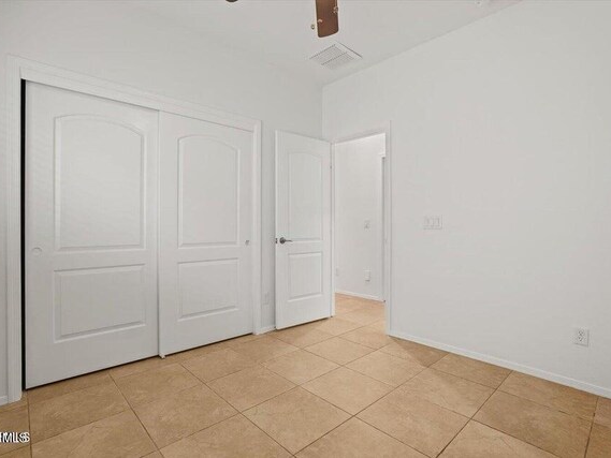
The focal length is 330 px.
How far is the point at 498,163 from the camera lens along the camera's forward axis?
2.65m

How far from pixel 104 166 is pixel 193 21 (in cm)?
140

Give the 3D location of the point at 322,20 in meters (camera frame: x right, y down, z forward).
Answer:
(0.09, -1.12, 1.78)

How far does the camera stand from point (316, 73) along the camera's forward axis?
363 centimetres

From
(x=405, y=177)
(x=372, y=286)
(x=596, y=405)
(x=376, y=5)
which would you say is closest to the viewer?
(x=596, y=405)

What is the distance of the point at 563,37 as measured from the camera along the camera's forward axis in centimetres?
235

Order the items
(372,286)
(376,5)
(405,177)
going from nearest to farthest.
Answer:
(376,5) → (405,177) → (372,286)

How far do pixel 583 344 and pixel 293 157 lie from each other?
9.27 feet

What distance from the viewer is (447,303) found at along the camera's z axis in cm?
295

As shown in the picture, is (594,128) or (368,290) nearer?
(594,128)

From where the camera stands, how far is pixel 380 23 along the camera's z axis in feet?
9.00

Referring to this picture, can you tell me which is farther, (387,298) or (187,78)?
(387,298)

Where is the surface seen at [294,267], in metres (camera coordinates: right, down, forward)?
(-0.12, 0.42, 3.56)

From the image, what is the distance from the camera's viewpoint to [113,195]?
243 centimetres

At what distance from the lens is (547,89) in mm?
2422

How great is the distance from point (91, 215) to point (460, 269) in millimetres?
2943

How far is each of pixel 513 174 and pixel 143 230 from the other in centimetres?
290

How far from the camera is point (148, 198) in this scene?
103 inches

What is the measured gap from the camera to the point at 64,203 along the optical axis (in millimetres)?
2218

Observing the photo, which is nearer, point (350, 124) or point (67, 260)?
point (67, 260)

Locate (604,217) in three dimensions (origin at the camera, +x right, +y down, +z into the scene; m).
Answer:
(1.93, -0.08, 2.21)

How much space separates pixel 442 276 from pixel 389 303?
61 centimetres

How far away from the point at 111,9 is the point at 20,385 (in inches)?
104
